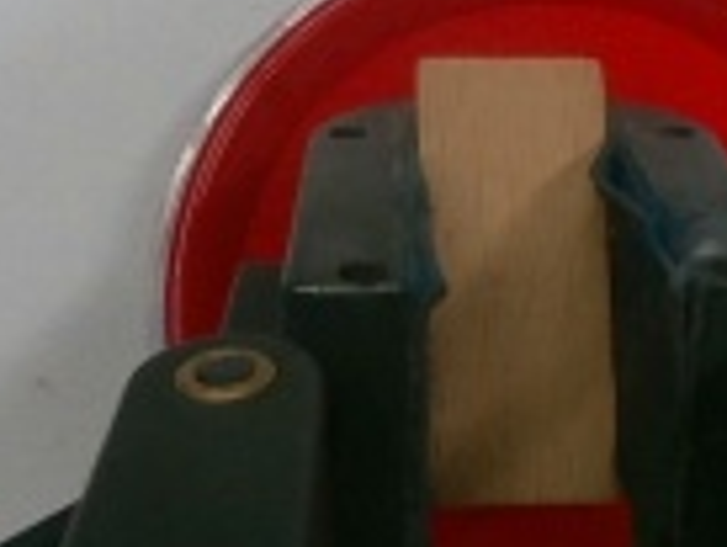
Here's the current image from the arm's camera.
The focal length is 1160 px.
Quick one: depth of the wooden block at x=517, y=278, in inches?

Close to 3.7 inches.

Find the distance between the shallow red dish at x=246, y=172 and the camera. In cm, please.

11.7 centimeters or so.

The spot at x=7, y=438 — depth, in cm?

Approximately 12.9 centimeters.

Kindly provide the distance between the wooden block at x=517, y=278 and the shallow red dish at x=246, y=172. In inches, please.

1.4 inches

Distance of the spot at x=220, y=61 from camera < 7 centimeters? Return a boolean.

false

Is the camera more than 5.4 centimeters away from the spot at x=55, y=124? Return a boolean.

true

